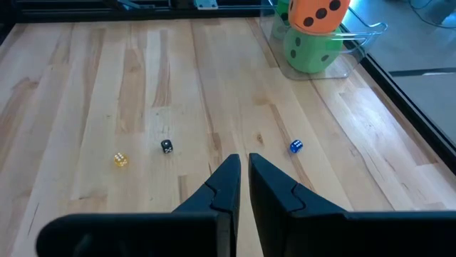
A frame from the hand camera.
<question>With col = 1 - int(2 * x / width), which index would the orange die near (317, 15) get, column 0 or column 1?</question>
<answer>column 0</answer>
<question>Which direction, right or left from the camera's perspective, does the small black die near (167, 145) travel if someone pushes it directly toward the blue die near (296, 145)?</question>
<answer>right</answer>
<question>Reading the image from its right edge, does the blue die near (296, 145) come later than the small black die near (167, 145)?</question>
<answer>no</answer>
